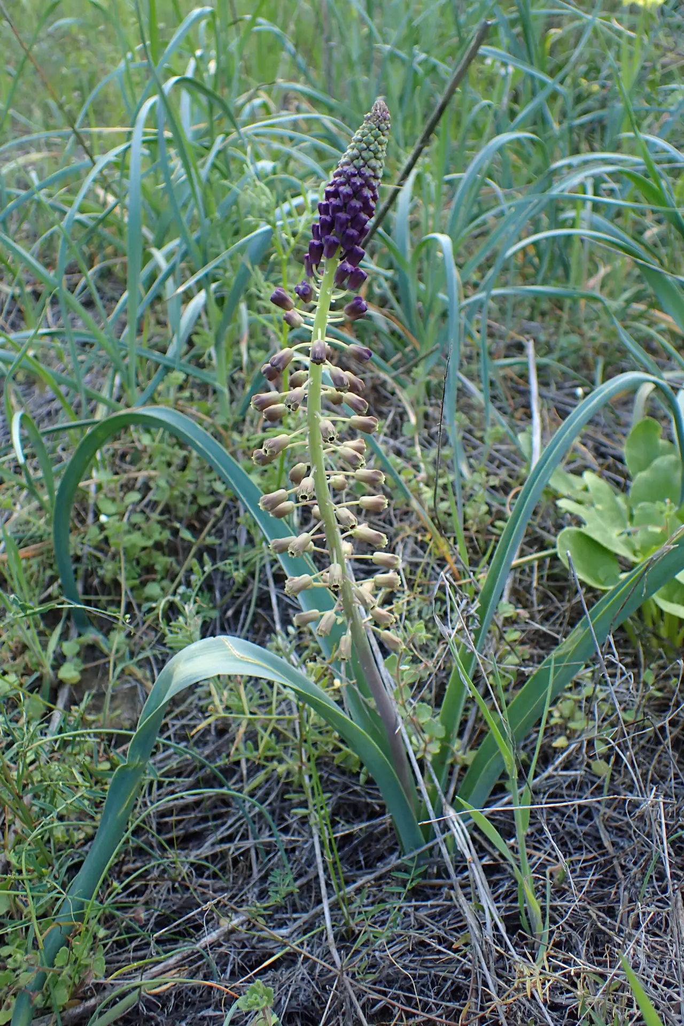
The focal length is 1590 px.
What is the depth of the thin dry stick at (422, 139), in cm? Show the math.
Opposite edges: (488, 21), (365, 247)
True size ≈ 11.1 cm
Size in pixels = √((488 - 365)² + (247 - 21)²) = 257 px
Depth = focal length × true size / size in pixels = 1590 × 11.1 / 257 = 68.7 cm
